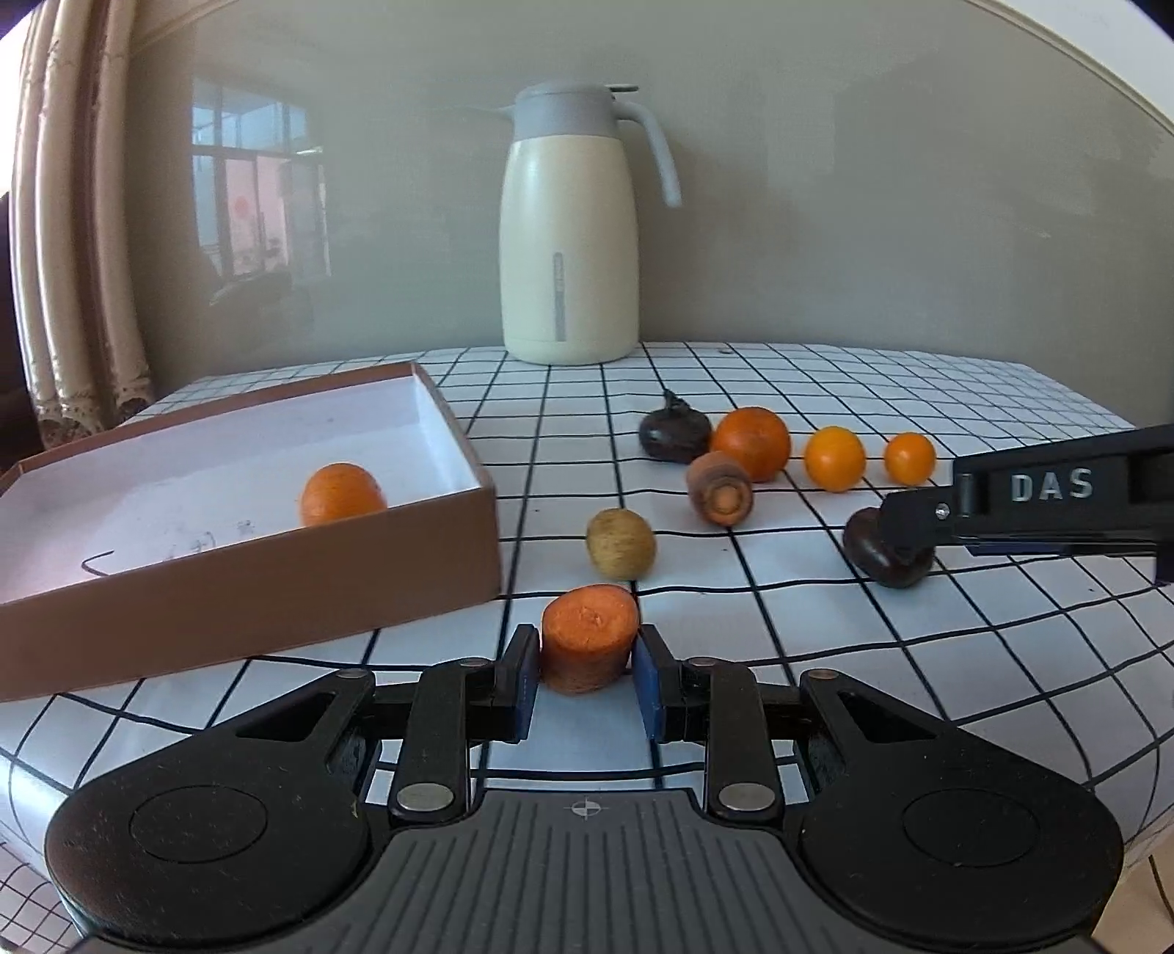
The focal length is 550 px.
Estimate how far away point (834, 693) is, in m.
0.09
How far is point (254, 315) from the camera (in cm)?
56.4
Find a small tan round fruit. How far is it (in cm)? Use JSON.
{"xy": [620, 542], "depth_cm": 19.9}
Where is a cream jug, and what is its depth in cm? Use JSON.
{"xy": [569, 234], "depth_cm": 43.4}
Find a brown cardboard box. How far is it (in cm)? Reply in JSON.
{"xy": [256, 602], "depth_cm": 16.1}
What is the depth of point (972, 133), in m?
0.46
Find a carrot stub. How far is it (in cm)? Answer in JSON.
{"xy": [720, 490], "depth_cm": 23.3}
